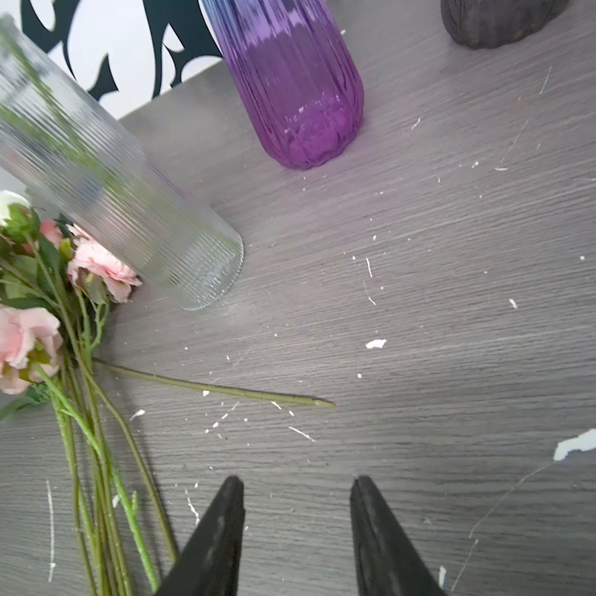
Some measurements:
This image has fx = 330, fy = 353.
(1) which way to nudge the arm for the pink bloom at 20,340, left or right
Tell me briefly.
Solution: Looks like left.
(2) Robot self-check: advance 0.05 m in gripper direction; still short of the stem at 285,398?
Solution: Yes
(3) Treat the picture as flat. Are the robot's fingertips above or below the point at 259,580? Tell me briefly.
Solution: The robot's fingertips appear above the point at 259,580 in the picture.
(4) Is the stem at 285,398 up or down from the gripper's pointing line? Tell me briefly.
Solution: Shift down.
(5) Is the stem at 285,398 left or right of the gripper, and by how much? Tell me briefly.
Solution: About 0.008 m left.
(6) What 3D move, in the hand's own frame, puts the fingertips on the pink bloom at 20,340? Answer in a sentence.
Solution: It's 0.249 m left, 0.079 m down and 0.195 m forward in the gripper's frame.
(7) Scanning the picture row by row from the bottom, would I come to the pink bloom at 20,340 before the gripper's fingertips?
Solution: No.
